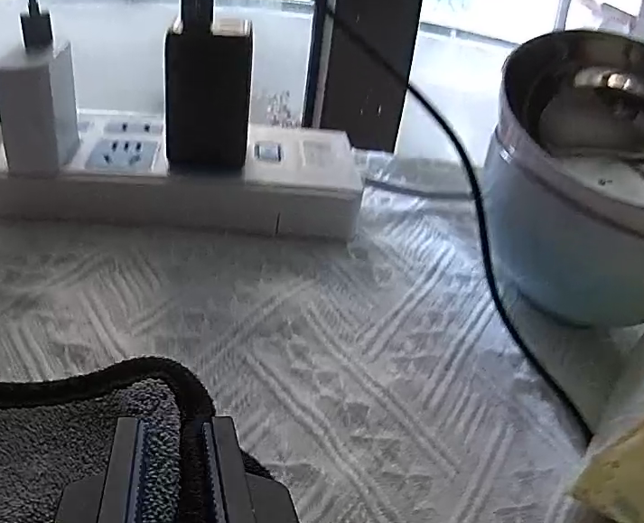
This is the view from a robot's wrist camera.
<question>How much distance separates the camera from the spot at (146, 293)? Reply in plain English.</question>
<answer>The distance from the camera to the spot at (146, 293) comes out to 0.220 metres.</answer>
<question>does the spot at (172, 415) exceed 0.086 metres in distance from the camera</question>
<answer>Yep.</answer>
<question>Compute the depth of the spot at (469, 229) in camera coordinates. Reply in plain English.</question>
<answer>The camera sees the spot at (469, 229) at a depth of 0.301 metres.</answer>
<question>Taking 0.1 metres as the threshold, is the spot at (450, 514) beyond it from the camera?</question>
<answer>Yep.</answer>
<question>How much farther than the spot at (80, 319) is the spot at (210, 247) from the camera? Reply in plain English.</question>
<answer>The additional distance from the camera to the spot at (210, 247), beyond the spot at (80, 319), is 0.051 metres.</answer>
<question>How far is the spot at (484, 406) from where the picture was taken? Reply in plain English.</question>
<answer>Judging by eye, the spot at (484, 406) is 0.203 metres from the camera.</answer>
